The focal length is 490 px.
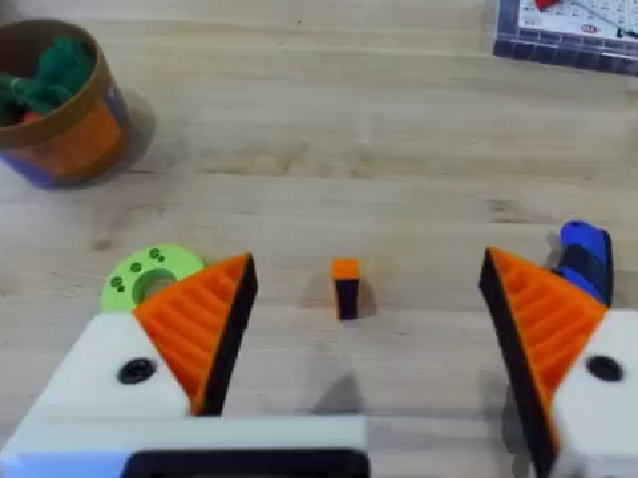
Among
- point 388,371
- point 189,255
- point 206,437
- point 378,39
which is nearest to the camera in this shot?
point 206,437

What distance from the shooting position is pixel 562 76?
54.1 centimetres

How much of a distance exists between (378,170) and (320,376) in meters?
0.213

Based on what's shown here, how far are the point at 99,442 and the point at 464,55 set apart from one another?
57.4cm

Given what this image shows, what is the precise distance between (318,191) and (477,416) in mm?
251

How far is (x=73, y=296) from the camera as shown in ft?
1.470

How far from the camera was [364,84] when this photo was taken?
0.550 meters

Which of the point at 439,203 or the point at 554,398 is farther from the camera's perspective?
the point at 439,203

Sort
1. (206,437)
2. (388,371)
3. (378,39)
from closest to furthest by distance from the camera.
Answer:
(206,437) → (388,371) → (378,39)

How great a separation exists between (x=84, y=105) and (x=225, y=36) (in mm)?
223

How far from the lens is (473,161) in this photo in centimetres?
49.2

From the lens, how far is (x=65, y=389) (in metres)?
0.121

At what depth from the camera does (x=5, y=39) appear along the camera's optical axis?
0.491 m

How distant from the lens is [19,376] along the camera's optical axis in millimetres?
418

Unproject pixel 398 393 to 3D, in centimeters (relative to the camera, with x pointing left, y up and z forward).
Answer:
(-6.4, -12.5, 39.1)

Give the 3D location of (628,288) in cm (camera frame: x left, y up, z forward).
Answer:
(-28.0, -4.6, 41.8)

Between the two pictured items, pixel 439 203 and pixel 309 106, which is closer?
pixel 439 203

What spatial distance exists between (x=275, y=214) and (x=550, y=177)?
0.922 feet

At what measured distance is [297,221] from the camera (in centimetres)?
47.1

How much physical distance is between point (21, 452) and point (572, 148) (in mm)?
528

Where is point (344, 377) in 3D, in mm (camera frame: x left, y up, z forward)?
(-22, -114, 400)

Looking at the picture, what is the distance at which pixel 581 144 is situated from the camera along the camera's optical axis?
0.495m

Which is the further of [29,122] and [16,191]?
[16,191]
